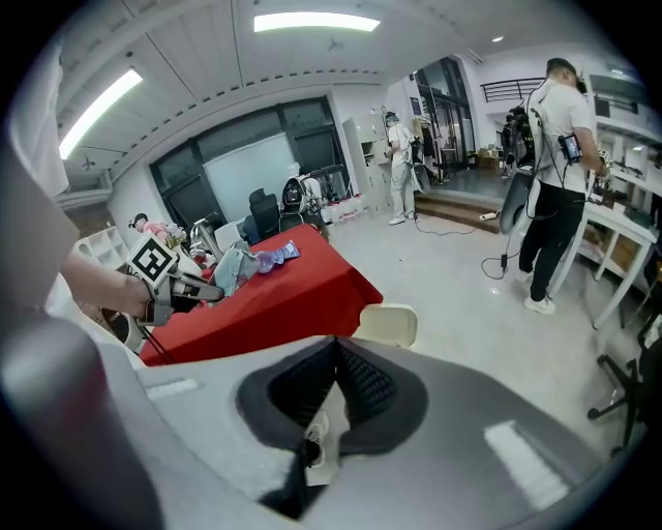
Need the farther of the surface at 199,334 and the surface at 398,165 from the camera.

The surface at 398,165.

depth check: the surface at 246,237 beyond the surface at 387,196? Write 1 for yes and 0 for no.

0

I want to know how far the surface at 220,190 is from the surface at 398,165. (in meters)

Approx. 3.04 m.

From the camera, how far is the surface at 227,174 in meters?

Approx. 2.31 m.

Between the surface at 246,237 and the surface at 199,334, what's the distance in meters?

Approx. 2.11 m.

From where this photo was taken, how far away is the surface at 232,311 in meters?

Approx. 0.36 m.

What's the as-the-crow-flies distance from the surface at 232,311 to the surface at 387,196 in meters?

Approx. 3.00 m.

